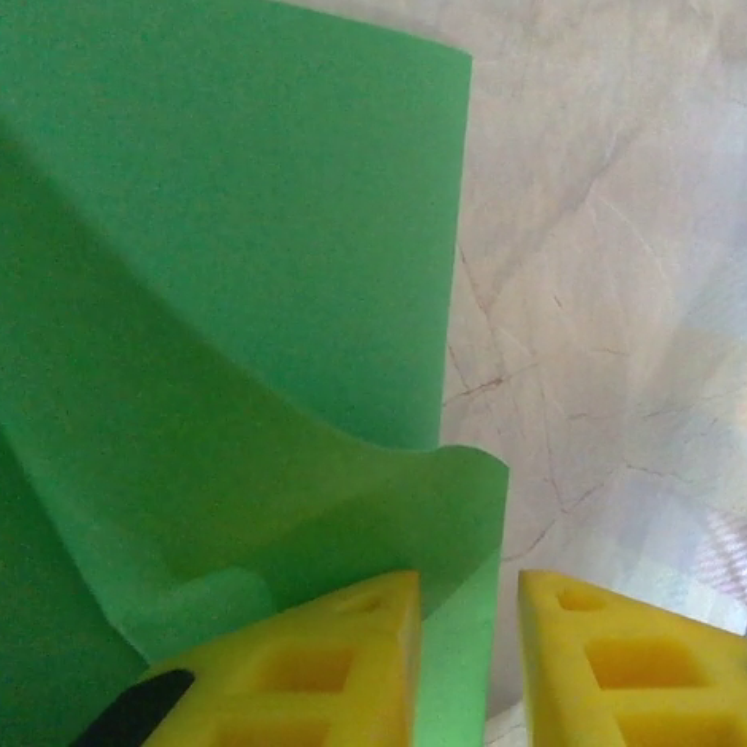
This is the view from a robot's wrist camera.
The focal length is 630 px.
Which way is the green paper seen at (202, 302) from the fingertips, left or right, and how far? 2.9 centimetres left
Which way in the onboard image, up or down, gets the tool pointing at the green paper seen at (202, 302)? Up
